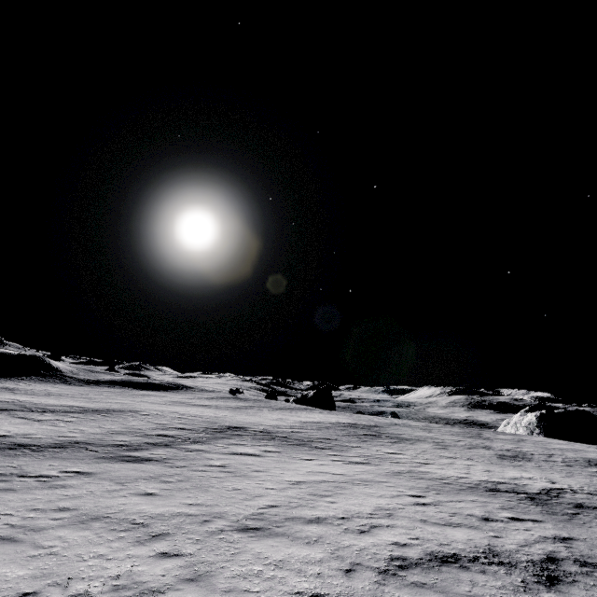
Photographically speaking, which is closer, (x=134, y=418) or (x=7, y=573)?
(x=7, y=573)

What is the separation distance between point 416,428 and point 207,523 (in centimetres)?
4087

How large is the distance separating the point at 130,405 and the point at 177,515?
3416cm

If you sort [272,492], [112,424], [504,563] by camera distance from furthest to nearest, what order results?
[112,424], [272,492], [504,563]

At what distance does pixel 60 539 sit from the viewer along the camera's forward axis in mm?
6723

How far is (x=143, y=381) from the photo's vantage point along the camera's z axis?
238 feet

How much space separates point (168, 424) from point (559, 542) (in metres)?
25.5

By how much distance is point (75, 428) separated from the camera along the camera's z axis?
67.1 ft

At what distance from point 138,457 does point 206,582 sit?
1143cm

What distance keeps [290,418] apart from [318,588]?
36.0 metres

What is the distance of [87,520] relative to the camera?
304 inches

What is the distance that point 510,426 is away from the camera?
5556 centimetres

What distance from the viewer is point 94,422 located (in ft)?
77.3

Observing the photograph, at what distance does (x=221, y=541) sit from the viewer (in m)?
7.24

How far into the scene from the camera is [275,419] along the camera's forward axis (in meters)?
37.4

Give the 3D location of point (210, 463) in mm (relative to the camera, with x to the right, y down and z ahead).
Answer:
(-4416, 8248, 14953)

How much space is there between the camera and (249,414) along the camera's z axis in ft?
130

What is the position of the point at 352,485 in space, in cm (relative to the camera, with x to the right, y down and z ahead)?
(235, 820, 1309)

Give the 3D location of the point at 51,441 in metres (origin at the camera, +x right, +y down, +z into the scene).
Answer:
(-13.63, 7.91, 16.48)

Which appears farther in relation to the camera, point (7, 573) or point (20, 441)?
point (20, 441)

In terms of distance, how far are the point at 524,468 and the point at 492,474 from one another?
5380mm

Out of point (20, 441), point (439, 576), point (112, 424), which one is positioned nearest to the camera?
point (439, 576)
